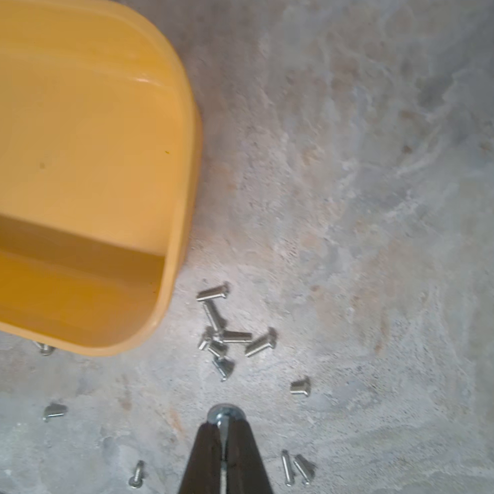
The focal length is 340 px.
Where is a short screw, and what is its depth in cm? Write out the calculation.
Location: (288, 469)
Edges: (285, 449), (290, 485)
Span in the image = sqrt((290 - 285)**2 + (485 - 449)**2) = 36 px
Actual span ~ 2.9 cm
Depth = focal length * actual span / span in the image = 340 * 2.9 / 36 = 27.4 cm
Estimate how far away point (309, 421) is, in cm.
24.6
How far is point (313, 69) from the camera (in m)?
0.198
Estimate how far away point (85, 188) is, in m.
0.238
